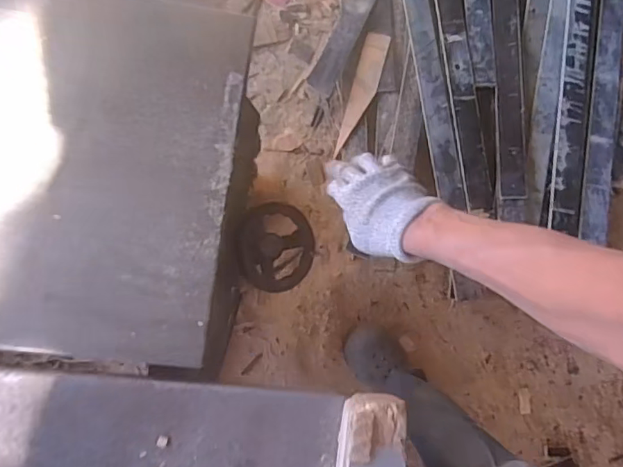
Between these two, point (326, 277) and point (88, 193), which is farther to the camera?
point (326, 277)

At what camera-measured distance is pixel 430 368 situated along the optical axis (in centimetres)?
132.9

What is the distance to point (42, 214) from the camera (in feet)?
1.855

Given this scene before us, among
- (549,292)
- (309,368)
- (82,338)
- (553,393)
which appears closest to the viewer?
(549,292)

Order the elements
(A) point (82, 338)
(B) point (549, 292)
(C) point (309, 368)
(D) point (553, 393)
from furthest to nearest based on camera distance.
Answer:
(D) point (553, 393), (C) point (309, 368), (A) point (82, 338), (B) point (549, 292)

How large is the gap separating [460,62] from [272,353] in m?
0.848

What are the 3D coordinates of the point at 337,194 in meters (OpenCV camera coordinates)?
(0.031, -0.044, 0.577)

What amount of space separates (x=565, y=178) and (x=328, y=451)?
1.006 metres

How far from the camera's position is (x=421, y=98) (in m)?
1.253

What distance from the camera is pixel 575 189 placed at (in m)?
1.257

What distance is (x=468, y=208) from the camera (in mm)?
1246

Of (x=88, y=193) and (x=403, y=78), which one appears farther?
(x=403, y=78)

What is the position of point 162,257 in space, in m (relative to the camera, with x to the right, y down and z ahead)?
(-0.156, 0.024, 0.569)

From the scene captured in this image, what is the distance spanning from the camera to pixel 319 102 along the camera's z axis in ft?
4.389

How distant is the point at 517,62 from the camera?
124.4cm

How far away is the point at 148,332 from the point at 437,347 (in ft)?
3.119

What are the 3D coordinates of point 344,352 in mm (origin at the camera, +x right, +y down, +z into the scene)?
(82, 286, 1253)

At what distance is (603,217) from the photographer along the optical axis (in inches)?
49.17

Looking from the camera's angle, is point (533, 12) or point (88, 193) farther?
point (533, 12)

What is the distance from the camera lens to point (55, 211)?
0.568m

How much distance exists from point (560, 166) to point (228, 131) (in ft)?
3.235

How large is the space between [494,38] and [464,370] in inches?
34.15

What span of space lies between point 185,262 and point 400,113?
0.852m
